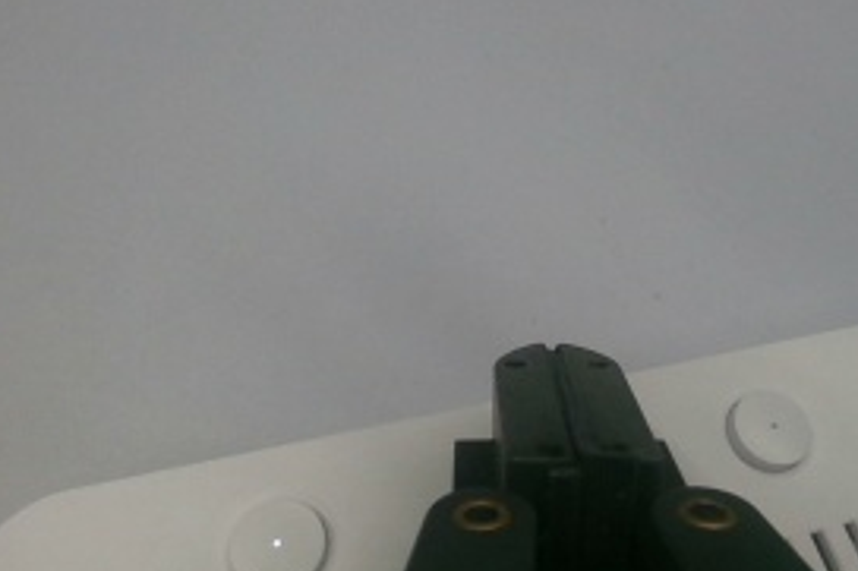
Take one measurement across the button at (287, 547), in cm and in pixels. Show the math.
Actual size ≈ 1.5 cm
Endpoints: (228, 547), (326, 547)
Size in the image = 326 − 228 = 98 px
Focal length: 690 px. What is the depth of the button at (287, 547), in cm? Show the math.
Depth = focal length × actual size / size in the image = 690 × 1.5 / 98 = 10.6 cm
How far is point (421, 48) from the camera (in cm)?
20.9
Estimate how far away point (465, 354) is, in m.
0.158
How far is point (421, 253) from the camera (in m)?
0.171
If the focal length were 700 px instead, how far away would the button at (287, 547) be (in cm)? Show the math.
Depth = focal length × actual size / size in the image = 700 × 1.5 / 98 = 10.7 cm
